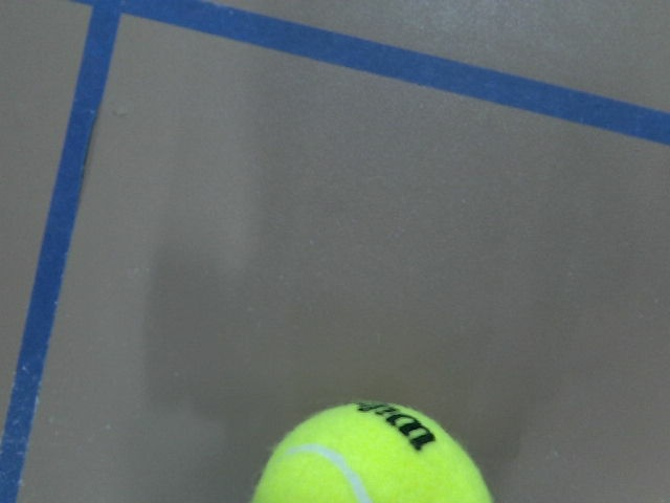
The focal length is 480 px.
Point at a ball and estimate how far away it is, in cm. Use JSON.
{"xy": [361, 451], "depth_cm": 12.1}
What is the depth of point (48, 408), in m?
0.176
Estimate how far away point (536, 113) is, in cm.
16.2
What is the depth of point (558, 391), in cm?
16.9
